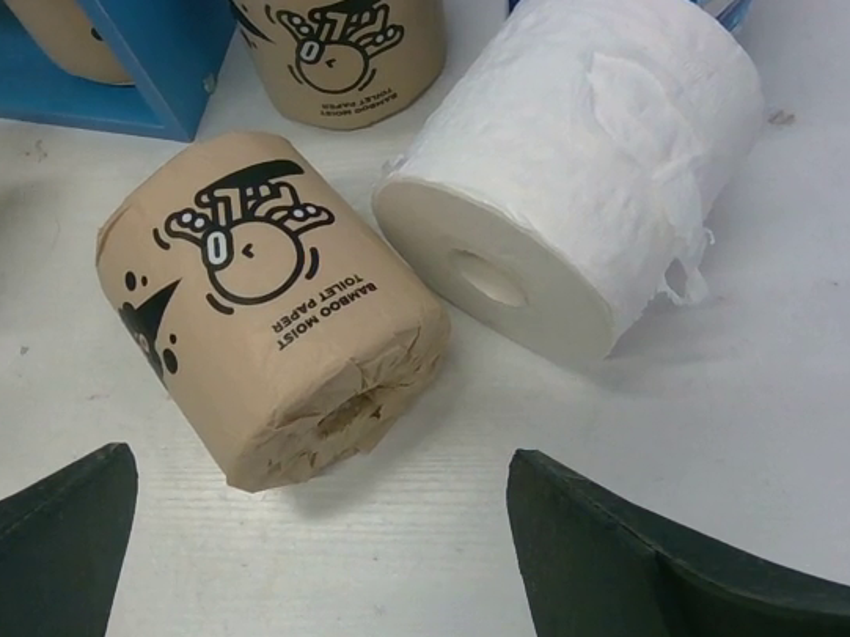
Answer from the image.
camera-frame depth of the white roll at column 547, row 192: 21.7 cm.
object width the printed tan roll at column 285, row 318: 9.9 cm.
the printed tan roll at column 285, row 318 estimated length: 14.7 cm.
